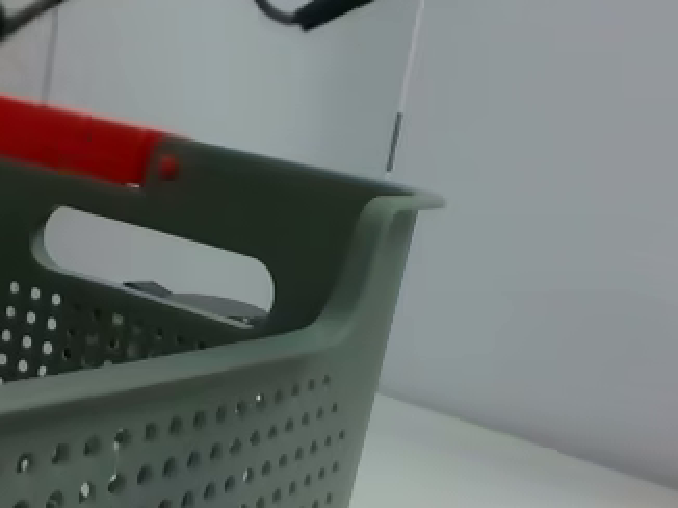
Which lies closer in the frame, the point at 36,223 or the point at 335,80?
the point at 36,223

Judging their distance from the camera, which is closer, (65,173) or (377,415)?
(65,173)

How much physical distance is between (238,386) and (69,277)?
20.6 cm

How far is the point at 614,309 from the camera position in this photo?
89.4 centimetres

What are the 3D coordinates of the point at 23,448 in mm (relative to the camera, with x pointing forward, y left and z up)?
(242, 61, -38)

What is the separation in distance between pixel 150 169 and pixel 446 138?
1.569 feet

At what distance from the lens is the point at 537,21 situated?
2.956 ft

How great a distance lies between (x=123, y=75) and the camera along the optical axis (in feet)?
2.129

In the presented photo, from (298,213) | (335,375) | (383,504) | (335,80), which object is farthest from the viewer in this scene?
(335,80)

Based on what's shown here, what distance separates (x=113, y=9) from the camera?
62.9cm

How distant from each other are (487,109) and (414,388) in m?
0.213

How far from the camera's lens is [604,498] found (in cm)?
81.0

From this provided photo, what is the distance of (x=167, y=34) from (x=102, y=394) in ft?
1.475

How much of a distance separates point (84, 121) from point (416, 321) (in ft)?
1.625

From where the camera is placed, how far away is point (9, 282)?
507mm

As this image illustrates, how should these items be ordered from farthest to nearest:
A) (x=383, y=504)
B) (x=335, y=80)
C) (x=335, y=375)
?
1. (x=335, y=80)
2. (x=383, y=504)
3. (x=335, y=375)

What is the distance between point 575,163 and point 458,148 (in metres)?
0.084

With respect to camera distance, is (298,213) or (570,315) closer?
(298,213)

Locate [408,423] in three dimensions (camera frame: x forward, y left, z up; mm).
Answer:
(899, -49, -120)

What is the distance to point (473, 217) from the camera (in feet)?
3.053

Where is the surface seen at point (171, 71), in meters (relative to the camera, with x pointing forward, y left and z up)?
(0.684, 0.091, 0.099)

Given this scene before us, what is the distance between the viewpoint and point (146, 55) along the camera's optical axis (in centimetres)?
66.2

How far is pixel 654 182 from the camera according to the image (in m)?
0.877
